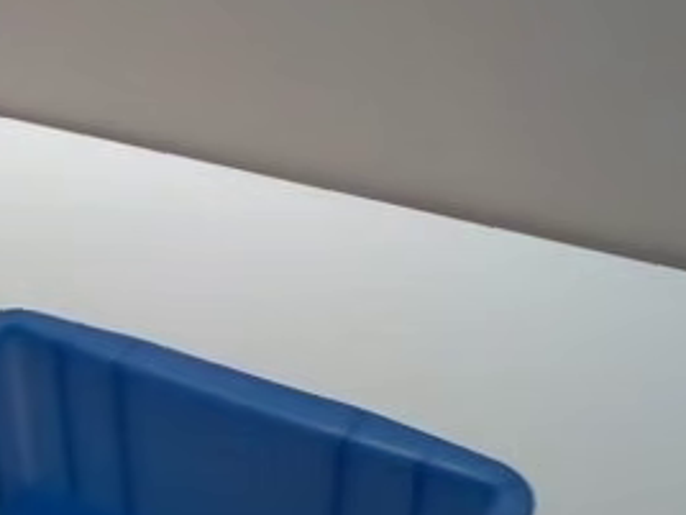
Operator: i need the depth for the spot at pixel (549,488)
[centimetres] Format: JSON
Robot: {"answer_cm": 37.1}
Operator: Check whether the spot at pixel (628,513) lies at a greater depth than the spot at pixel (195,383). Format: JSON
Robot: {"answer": true}
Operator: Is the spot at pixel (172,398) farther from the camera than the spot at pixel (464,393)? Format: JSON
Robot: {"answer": false}
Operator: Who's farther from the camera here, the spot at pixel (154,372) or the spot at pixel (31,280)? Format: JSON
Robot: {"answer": "spot at pixel (31,280)"}
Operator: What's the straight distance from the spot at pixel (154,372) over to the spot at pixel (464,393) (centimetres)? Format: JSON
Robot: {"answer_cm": 15.8}
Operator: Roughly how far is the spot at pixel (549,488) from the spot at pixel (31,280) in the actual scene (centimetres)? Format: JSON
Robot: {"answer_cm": 24.9}
